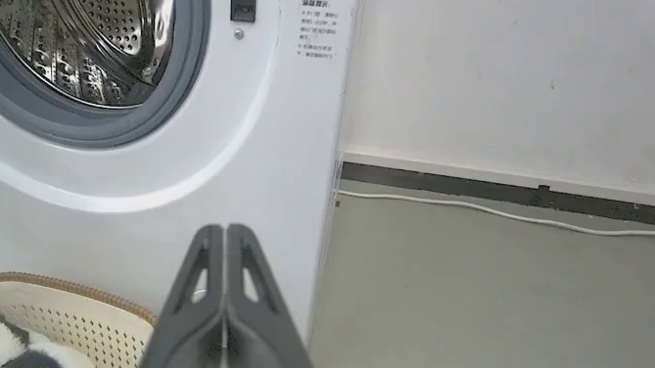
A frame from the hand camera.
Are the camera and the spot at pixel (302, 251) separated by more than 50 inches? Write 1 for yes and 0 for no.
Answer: 0
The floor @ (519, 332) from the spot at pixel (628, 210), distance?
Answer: The straight-line distance between the floor @ (519, 332) and the spot at pixel (628, 210) is 16.9 inches.
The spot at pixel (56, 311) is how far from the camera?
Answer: In camera coordinates, the spot at pixel (56, 311) has a depth of 22.2 inches.
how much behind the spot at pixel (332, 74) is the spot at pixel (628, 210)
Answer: Relative to the camera, the spot at pixel (628, 210) is deeper than the spot at pixel (332, 74) by 25.6 inches.
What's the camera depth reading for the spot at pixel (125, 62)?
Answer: Looking through the camera, the spot at pixel (125, 62) is about 31.8 inches away.
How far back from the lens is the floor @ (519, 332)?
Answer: The camera sees the floor @ (519, 332) at a depth of 32.0 inches.
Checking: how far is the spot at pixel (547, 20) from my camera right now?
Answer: The spot at pixel (547, 20) is at a depth of 36.4 inches.
